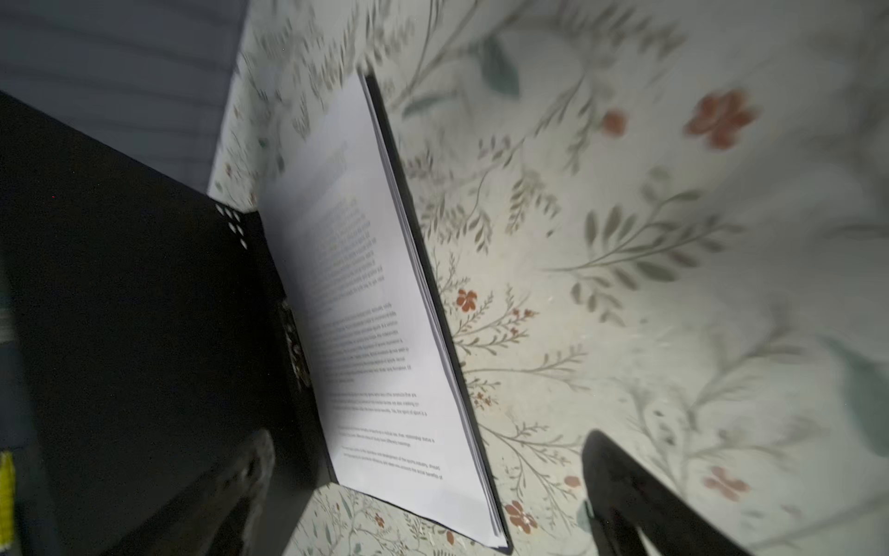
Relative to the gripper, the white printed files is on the left.
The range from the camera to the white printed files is 9.8 in.
